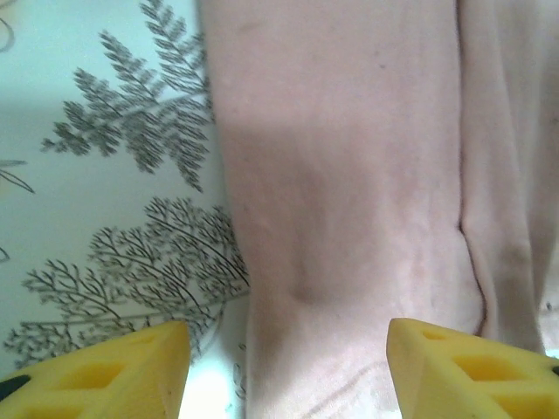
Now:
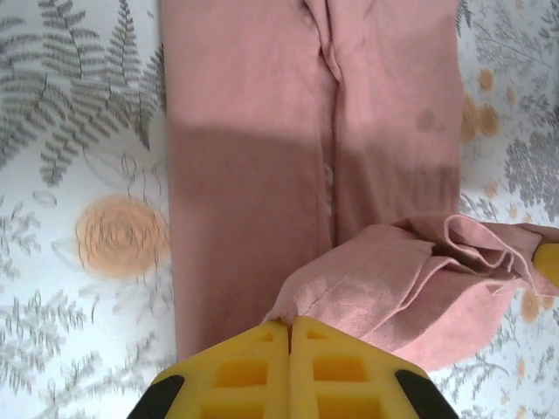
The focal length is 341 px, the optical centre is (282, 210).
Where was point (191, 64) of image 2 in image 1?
out of view
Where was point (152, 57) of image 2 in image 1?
out of view
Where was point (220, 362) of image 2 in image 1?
on the gripper
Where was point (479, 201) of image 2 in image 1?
out of view
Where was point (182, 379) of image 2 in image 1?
on the gripper
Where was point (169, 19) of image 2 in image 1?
out of view
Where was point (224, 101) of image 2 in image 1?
out of view
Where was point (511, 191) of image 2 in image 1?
out of view
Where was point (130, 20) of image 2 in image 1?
out of view
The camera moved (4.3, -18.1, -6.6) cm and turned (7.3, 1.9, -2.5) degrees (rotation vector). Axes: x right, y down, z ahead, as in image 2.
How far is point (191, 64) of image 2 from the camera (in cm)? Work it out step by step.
Same point in image 1: out of view, so can't triangulate
Depth by eye ≈ 18.1 cm
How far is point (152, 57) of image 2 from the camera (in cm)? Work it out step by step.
Same point in image 1: out of view, so can't triangulate
Depth by eye ≈ 17.1 cm
